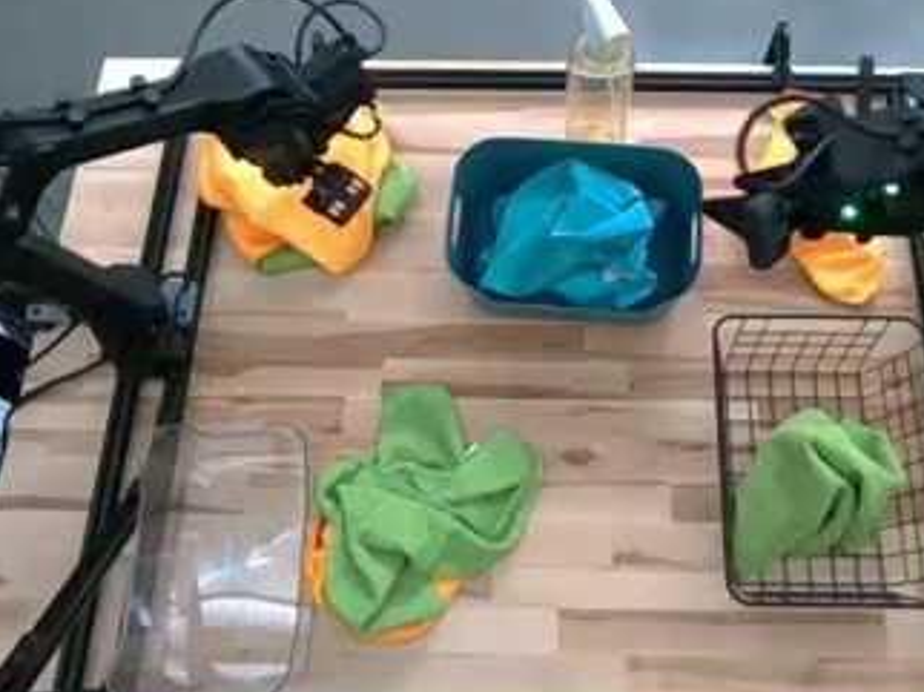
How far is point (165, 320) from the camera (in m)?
0.939
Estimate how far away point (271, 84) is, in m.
0.791
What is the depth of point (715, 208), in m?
0.789
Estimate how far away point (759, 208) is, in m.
0.699
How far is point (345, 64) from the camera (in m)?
0.873
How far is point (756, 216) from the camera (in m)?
0.700
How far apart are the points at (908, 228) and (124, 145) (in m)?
0.620
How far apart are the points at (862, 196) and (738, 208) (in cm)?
9.7
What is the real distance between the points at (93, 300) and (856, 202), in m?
0.688
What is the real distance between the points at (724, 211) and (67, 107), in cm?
53.5
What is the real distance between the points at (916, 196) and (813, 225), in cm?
11.3
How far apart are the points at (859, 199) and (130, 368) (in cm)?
73.5
